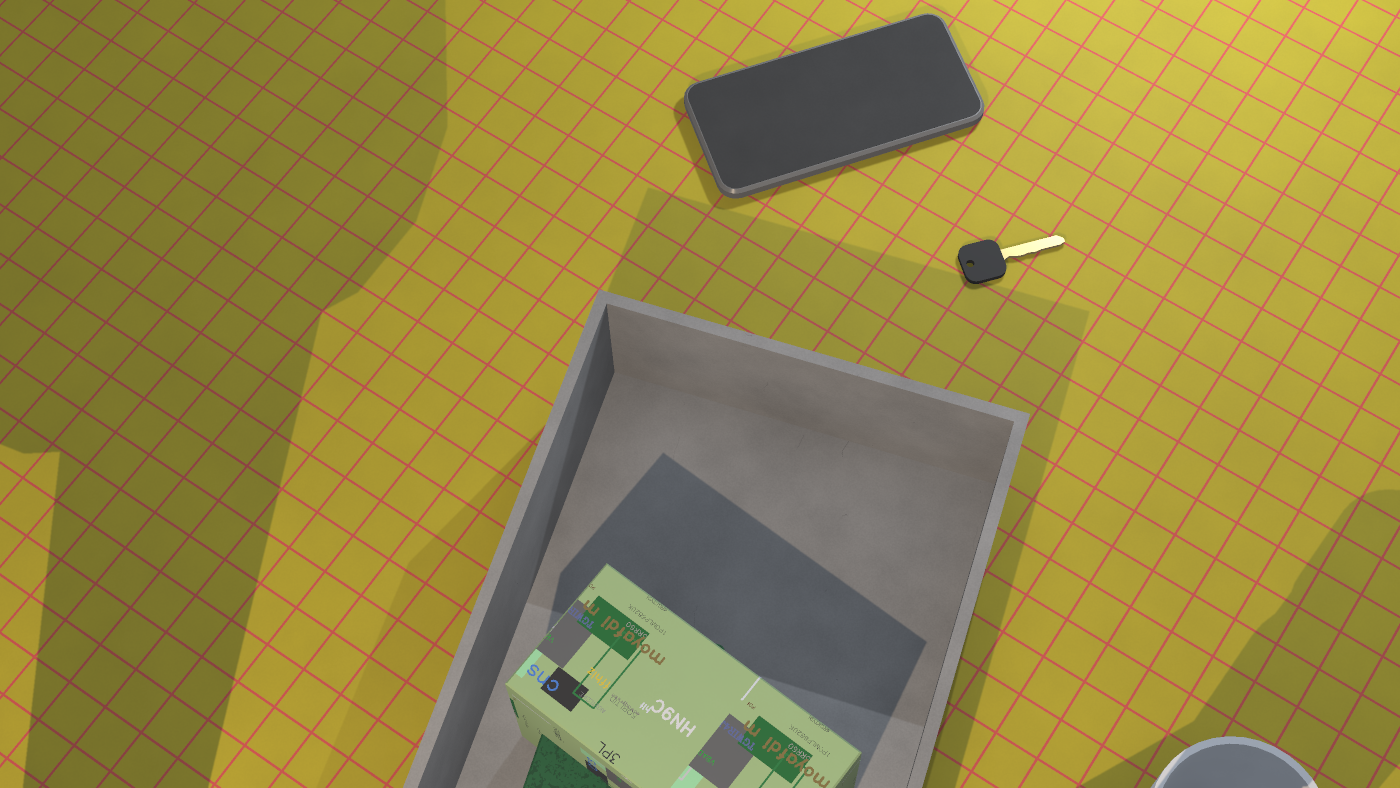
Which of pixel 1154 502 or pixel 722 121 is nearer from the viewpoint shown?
pixel 1154 502

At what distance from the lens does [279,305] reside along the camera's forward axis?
3.367ft

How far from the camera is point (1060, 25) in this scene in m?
1.09

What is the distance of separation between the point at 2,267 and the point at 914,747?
19.86 inches

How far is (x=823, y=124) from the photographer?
105.6cm

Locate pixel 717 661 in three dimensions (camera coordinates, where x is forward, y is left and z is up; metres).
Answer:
(0.861, -0.007, -0.110)

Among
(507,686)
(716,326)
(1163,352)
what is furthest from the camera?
(1163,352)

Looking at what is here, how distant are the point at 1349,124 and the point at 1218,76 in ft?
0.23

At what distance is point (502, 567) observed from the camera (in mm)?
888

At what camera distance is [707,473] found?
0.98 metres

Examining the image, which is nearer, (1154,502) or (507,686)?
(507,686)

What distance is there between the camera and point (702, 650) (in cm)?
86.3

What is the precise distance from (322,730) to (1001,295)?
384 millimetres

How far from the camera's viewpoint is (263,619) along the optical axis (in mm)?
959

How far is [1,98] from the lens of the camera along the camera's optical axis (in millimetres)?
1079

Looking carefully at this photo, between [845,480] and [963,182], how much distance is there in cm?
17.5

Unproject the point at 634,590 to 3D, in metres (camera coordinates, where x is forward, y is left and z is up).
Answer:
(0.874, 0.027, -0.082)

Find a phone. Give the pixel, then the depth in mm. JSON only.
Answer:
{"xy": [832, 105], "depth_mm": 1061}
